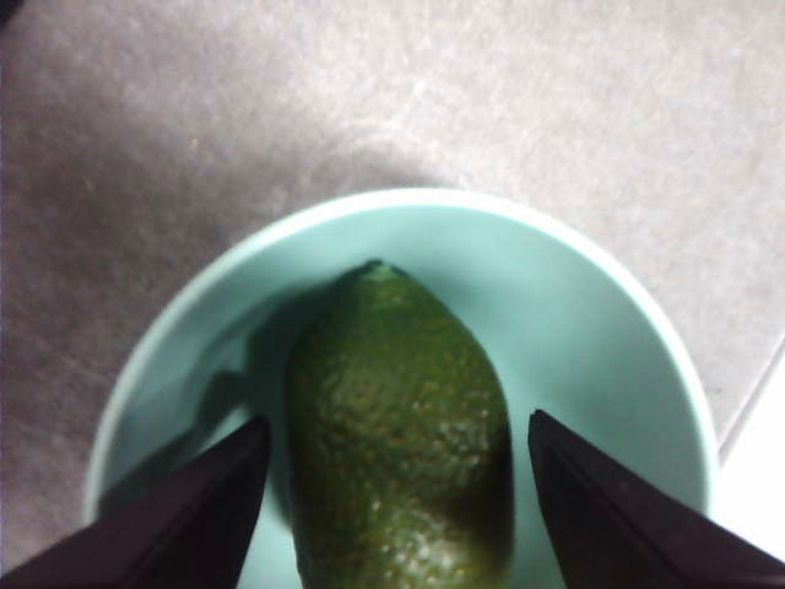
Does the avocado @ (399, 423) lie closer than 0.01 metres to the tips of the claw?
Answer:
no
